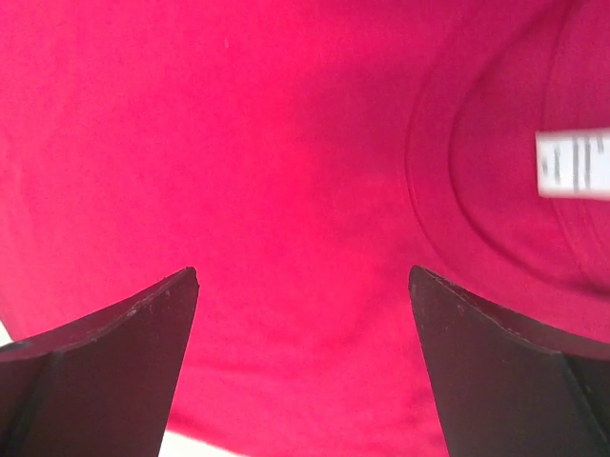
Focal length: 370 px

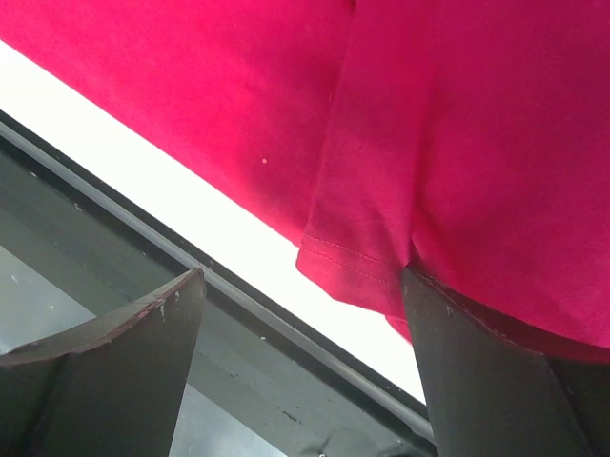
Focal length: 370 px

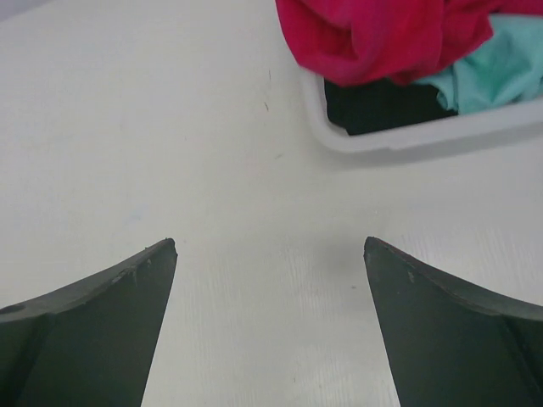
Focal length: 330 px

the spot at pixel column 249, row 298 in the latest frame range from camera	15.1 inches
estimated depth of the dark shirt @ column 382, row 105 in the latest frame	11.1 inches
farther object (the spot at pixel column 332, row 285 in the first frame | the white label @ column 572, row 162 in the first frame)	The spot at pixel column 332, row 285 in the first frame
